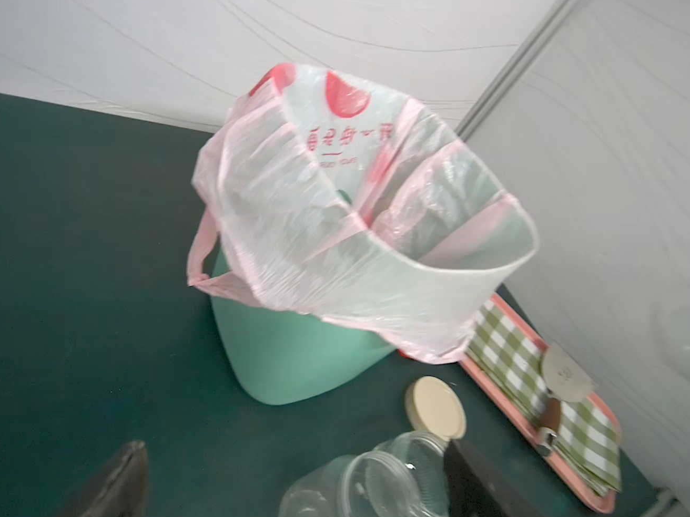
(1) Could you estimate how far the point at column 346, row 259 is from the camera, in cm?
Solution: 21.1 centimeters
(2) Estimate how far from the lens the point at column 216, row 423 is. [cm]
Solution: 33.9 centimeters
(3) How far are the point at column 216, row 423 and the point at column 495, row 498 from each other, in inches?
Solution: 12.9 inches
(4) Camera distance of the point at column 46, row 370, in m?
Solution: 0.285 meters
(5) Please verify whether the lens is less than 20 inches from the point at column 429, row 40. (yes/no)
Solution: No
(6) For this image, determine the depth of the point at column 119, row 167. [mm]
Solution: 462 millimeters
